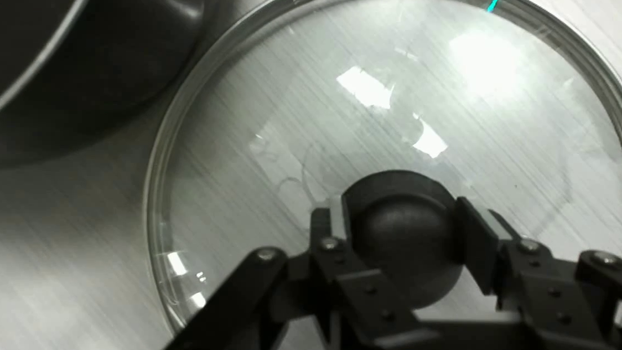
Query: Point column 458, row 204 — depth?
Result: It's 0.164 meters away.
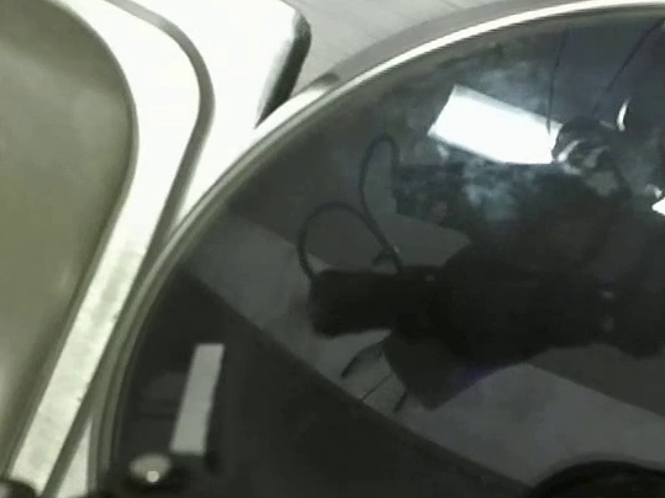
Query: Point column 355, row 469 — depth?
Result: It's 0.212 meters away.
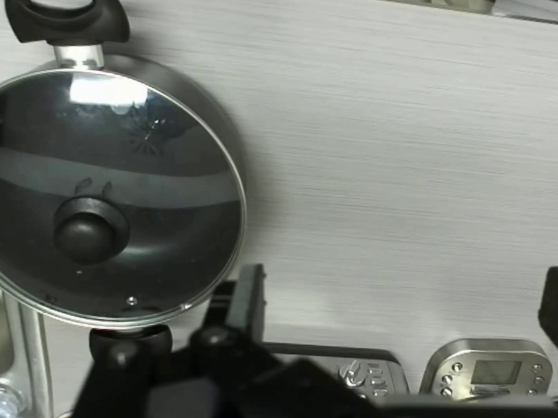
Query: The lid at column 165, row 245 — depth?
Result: It's 0.444 meters away.
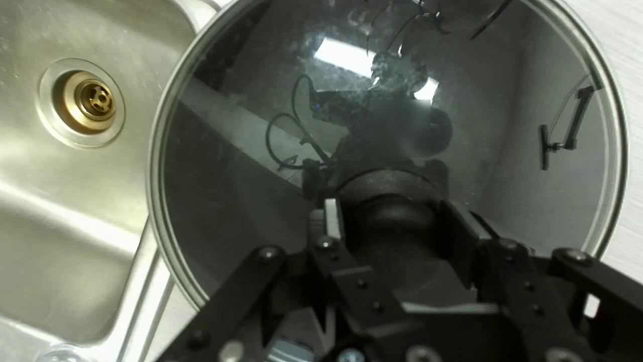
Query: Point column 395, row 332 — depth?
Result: It's 0.079 meters away.
